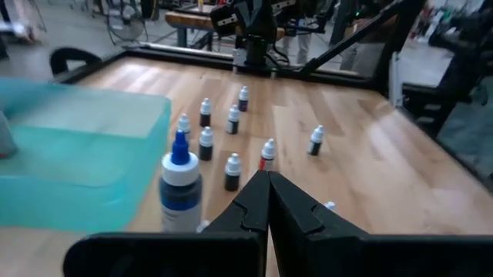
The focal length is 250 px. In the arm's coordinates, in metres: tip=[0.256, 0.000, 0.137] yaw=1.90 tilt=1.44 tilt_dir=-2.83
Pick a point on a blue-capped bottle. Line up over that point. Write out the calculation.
Blue-capped bottle: pixel (179, 191)
Spot straight below the gripper: below the picture
Error right in the picture ≈ -0.055 m
Error up in the picture ≈ 0.057 m
Picture right, in the arm's axes = (cos(yaw), sin(yaw)) = (cos(1.90), sin(1.90)) = (-0.323, 0.946)
Picture up, in the arm's axes = (-sin(yaw), cos(yaw)) = (-0.946, -0.323)
Move = error right × picture right + error up × picture up = -0.055 × (-0.323, 0.946) + 0.057 × (-0.946, -0.323) = (-0.036, -0.070) m
New position = tip + move = (0.256, 0.000) + (-0.036, -0.070) = (0.220, -0.070) m
Length of the move = √((-0.036)² + (-0.070)²) = 0.079 m
Lined up already (within 0.02 m)? 0.079 ≥ 0.02, so no
